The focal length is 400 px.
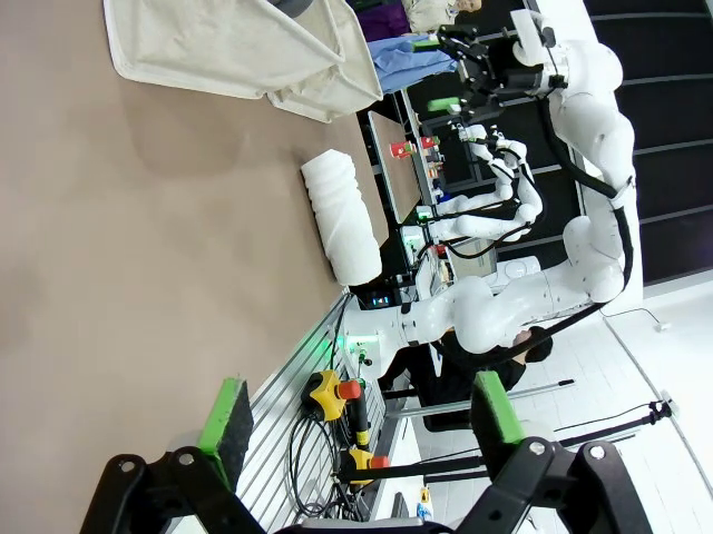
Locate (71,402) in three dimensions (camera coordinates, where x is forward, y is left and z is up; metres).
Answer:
(0.195, 0.173, -0.078)

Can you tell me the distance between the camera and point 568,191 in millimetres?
4151

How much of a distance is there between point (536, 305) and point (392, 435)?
60.0cm

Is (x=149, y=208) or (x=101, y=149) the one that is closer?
(x=101, y=149)

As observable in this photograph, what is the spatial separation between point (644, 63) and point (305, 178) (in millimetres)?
4908

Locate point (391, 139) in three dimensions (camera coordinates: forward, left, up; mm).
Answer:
(2343, -217, 809)

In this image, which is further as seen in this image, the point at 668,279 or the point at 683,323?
the point at 668,279

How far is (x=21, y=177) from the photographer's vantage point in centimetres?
18.3

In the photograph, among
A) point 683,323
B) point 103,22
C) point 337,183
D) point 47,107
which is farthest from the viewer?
point 683,323

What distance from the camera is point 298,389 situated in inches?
30.00

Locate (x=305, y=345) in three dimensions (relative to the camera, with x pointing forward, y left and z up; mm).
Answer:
(840, 105, -152)

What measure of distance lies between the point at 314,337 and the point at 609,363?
3398 millimetres

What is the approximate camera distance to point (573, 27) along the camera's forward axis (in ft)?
11.50

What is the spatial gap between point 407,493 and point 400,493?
58 millimetres

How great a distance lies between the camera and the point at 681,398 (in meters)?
2.31

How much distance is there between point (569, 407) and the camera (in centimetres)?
282.3

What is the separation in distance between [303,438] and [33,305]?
2.006ft

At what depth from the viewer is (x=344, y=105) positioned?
68.6 cm

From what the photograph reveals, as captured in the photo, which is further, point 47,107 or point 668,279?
point 668,279

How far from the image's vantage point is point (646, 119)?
350.6 centimetres

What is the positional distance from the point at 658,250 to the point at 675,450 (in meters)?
2.81

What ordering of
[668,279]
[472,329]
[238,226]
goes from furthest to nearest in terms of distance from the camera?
[668,279] → [472,329] → [238,226]

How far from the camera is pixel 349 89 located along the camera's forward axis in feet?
1.98
